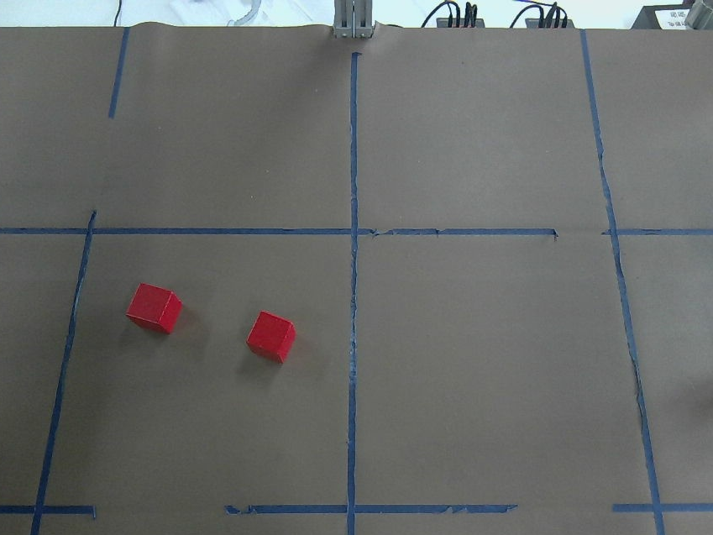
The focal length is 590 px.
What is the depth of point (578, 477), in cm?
77.2
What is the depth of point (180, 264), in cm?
87.7
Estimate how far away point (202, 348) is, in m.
0.830
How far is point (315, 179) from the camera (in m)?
0.931
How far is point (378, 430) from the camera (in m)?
0.791
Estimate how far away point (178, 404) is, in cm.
80.0
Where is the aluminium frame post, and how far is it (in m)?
(353, 18), 0.993 m
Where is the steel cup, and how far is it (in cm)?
(703, 14), 107.5 cm
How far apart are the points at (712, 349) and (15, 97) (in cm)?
116.2
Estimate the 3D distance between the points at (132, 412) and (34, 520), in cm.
17.2
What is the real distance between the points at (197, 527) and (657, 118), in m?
0.944
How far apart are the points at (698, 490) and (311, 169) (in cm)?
71.4
